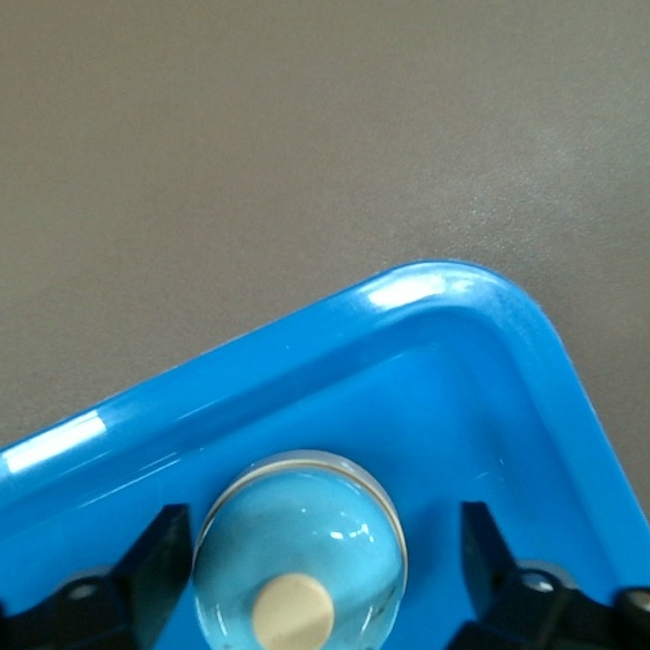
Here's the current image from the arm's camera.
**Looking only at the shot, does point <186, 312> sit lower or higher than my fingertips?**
Higher.

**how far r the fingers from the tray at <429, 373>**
0.057 m.

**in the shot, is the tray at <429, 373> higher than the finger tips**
Yes.

